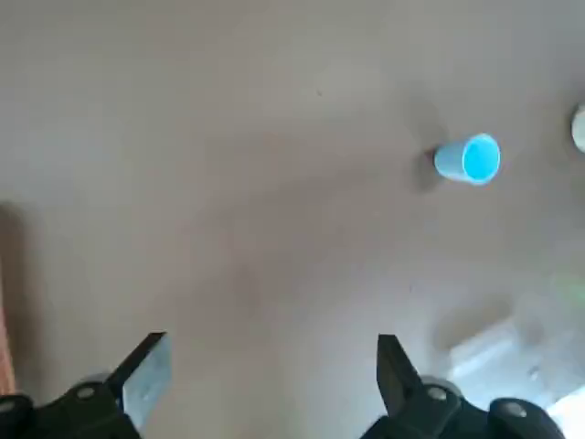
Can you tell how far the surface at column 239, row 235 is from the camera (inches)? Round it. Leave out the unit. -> 22
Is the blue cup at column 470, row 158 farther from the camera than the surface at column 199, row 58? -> yep
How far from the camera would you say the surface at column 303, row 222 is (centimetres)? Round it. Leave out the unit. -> 59
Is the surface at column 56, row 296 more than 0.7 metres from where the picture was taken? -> nope
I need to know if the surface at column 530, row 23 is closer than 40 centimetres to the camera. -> nope
